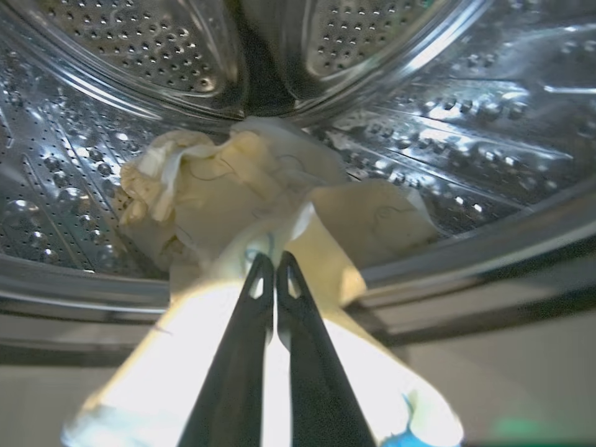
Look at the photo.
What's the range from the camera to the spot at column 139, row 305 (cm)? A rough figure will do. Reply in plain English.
The camera depth at the spot at column 139, row 305 is 18 centimeters.
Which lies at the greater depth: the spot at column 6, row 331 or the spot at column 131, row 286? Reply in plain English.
Between the spot at column 6, row 331 and the spot at column 131, row 286, the object deeper in the scene is the spot at column 131, row 286.
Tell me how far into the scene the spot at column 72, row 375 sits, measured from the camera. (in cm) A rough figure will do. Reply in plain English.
The spot at column 72, row 375 is at a depth of 14 centimeters.
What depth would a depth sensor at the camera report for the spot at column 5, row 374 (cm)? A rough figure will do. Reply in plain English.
From where the picture was taken, the spot at column 5, row 374 is about 13 centimeters away.
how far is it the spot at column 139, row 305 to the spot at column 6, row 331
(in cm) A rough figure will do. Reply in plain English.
The Euclidean distance from the spot at column 139, row 305 to the spot at column 6, row 331 measures 6 centimeters.
